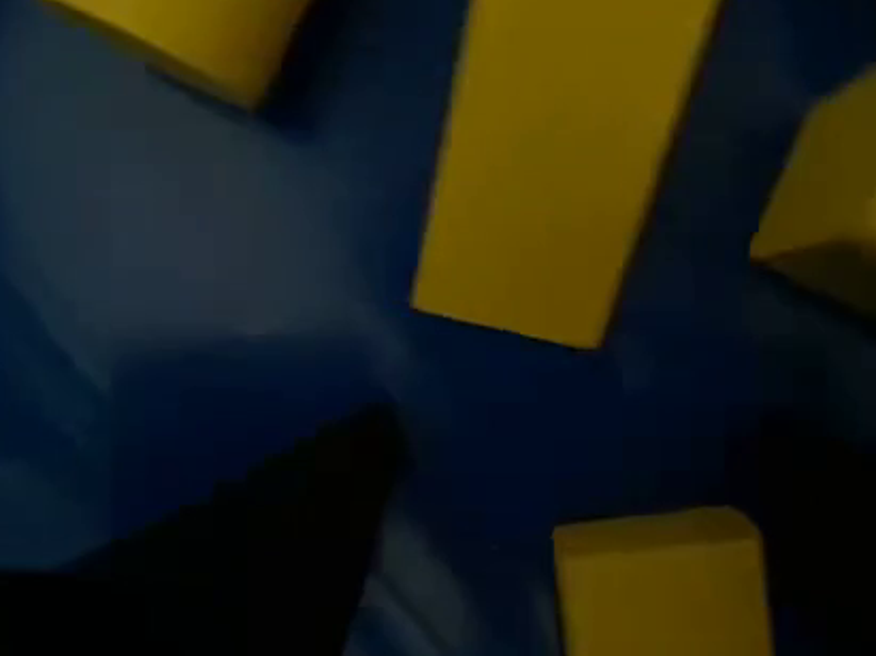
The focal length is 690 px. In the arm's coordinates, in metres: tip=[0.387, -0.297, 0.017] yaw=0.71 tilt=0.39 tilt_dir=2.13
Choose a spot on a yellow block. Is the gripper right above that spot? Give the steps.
Yellow block: at (668, 586)
Going straight down, the gripper lands at: (558, 428)
Offset right in the image ≈ 0.011 m
Offset up in the image ≈ -0.019 m
Image right, in the arm's axes = (cos(yaw), sin(yaw)) = (cos(0.71), sin(0.71)) = (0.758, 0.652)
Image up, in the arm's axes = (-sin(yaw), cos(yaw)) = (-0.652, 0.758)
Move = offset right * image right + offset up * image up = 0.011 * (0.758, 0.652) + (-0.019) * (-0.652, 0.758) = (0.021, -0.007) m
Goal = tip + move = (0.387, -0.297) + (0.021, -0.007) = (0.408, -0.304) m
Length of the move = sqrt(0.021^2 + (-0.007)^2) = 0.022 m
Lined up (within 0.02 m)? 0.022 >= 0.02, so no
